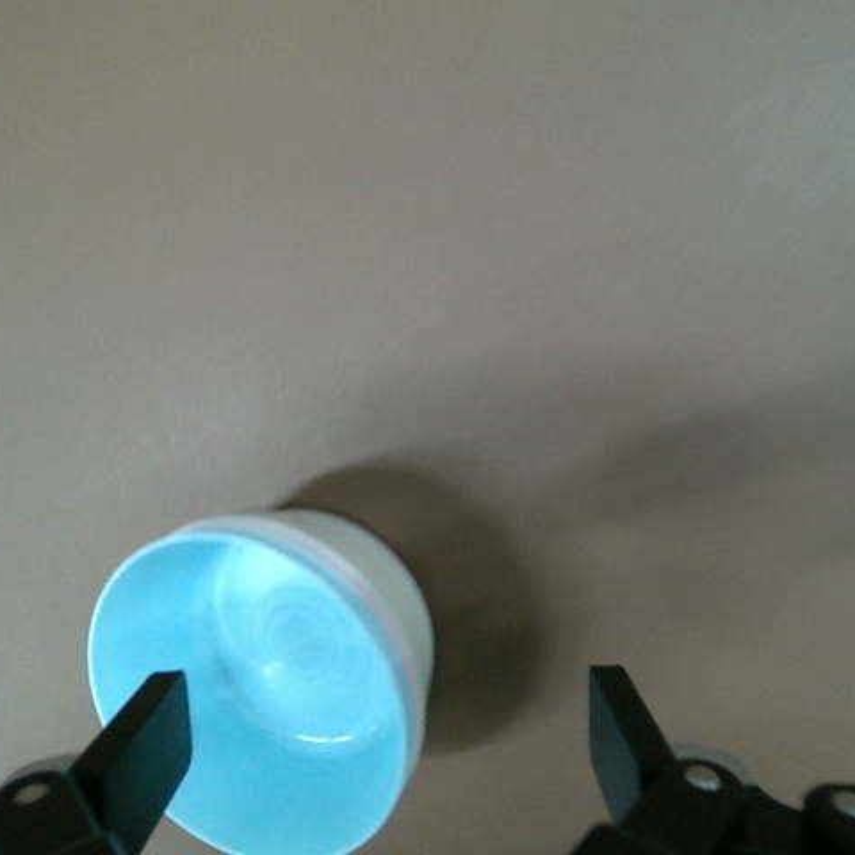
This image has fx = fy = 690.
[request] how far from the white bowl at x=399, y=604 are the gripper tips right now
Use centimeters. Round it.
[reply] 7 centimetres.
